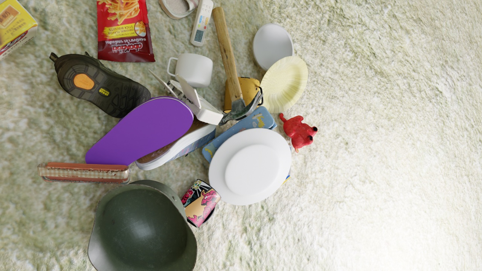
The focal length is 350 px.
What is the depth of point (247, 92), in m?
0.910
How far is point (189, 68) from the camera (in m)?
0.856
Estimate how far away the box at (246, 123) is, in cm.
94.1
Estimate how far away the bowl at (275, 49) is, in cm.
105.0
